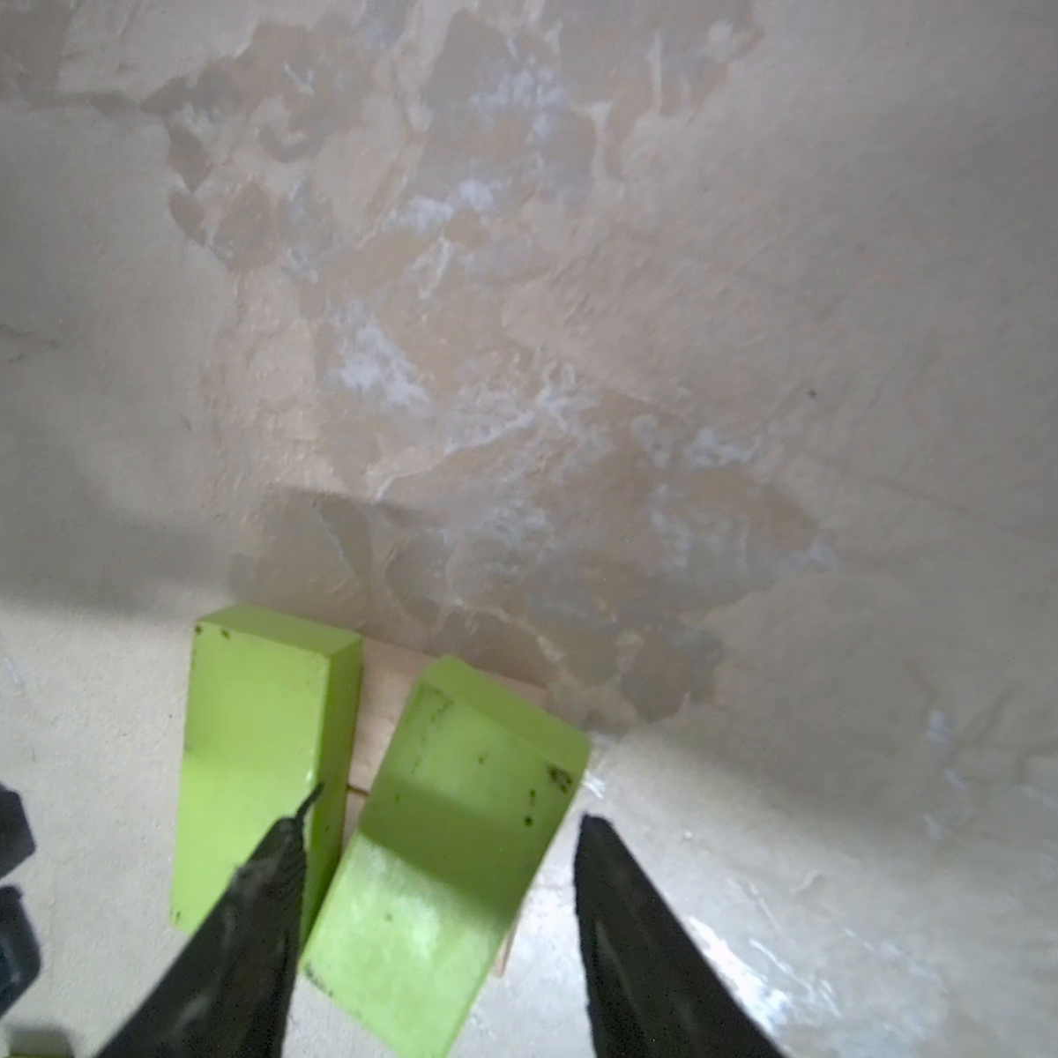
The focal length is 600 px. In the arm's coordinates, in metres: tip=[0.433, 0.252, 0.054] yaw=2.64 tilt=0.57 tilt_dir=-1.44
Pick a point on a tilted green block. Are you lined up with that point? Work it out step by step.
Tilted green block: at (429, 915)
Where the gripper would land: (442, 848)
Gap right in the image ≈ -0.003 m
Gap up in the image ≈ -0.012 m
Image right, in the arm's axes = (cos(yaw), sin(yaw)) = (cos(2.64), sin(2.64)) = (-0.877, 0.481)
Image up, in the arm's axes = (-sin(yaw), cos(yaw)) = (-0.481, -0.877)
Move = gap right × image right + gap up × image up = -0.003 × (-0.877, 0.481) + (-0.012) × (-0.481, -0.877) = (0.008, 0.009) m
Goal = tip + move = (0.433, 0.252) + (0.008, 0.009) = (0.441, 0.261) m
Distance to move = √(0.008² + 0.009²) = 0.012 m
Lined up (within 0.02 m)? 0.012 < 0.02, so yes
